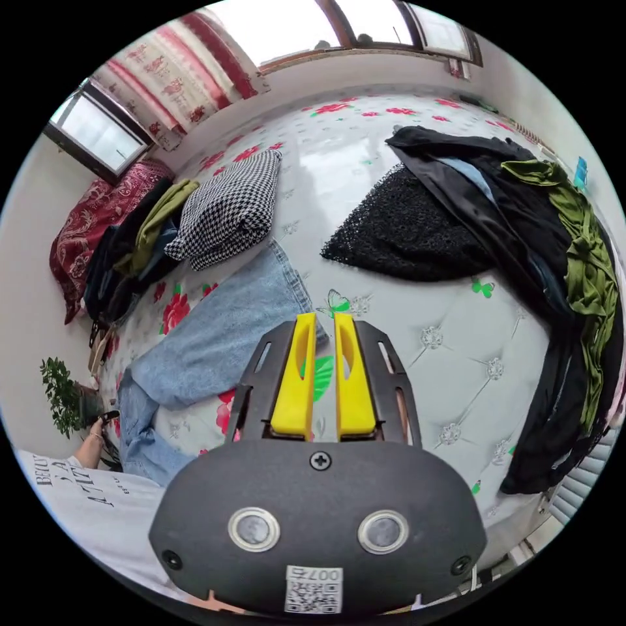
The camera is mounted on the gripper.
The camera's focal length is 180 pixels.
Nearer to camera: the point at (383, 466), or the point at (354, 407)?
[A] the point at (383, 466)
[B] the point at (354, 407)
A
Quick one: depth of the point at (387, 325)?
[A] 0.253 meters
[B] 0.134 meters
A
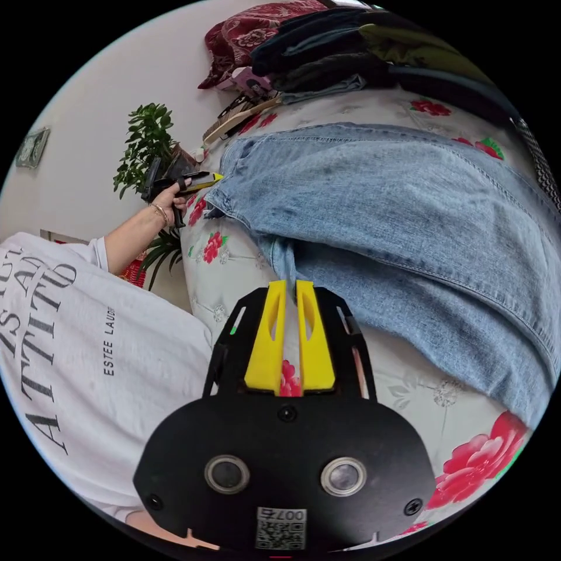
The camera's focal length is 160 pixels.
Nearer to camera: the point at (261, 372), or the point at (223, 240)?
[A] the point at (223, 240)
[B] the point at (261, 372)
B
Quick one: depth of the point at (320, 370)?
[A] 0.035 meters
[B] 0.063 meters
B
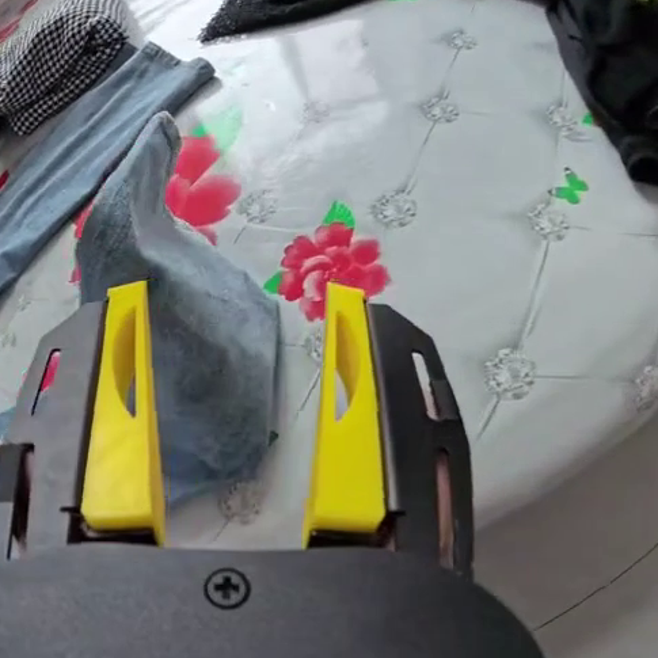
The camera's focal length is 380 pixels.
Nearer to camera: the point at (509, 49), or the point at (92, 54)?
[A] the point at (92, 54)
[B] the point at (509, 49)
B
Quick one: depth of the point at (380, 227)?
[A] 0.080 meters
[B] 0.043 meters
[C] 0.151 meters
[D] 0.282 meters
D
